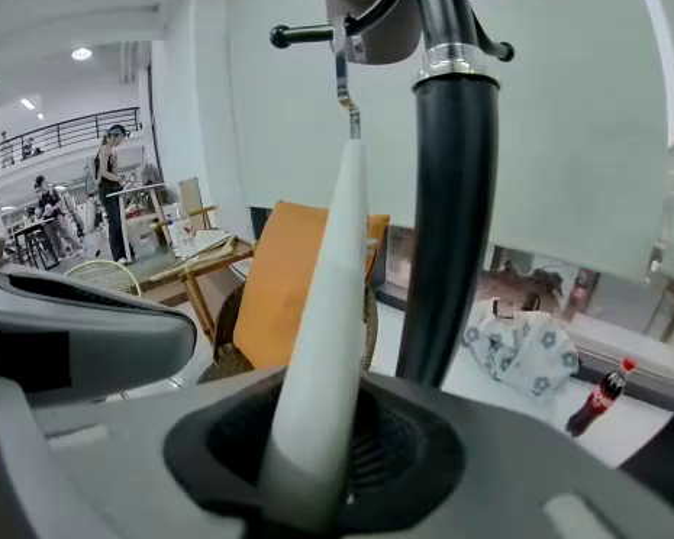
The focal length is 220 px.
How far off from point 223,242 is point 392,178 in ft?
2.30

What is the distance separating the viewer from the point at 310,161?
33.02 inches

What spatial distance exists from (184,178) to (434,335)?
2.10m

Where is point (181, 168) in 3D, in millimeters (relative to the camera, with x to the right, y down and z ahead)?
(-1334, -875, 1518)

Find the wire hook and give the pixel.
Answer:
(344, 94)

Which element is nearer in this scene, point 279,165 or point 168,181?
point 279,165

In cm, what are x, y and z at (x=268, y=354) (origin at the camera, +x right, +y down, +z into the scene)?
(-18.0, 23.1, 55.3)

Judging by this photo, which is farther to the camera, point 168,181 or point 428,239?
point 168,181

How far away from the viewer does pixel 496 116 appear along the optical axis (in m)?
0.09

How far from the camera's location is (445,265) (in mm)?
132

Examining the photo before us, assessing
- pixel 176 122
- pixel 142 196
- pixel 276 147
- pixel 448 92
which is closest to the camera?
pixel 448 92

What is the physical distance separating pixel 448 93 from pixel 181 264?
833 millimetres

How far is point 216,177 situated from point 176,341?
140.6 cm

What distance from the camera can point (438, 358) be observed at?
164 millimetres

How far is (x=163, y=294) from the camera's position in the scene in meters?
1.77

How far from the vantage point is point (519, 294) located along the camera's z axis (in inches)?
25.86

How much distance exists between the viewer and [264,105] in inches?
35.15

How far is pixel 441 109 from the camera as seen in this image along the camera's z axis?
0.10 metres
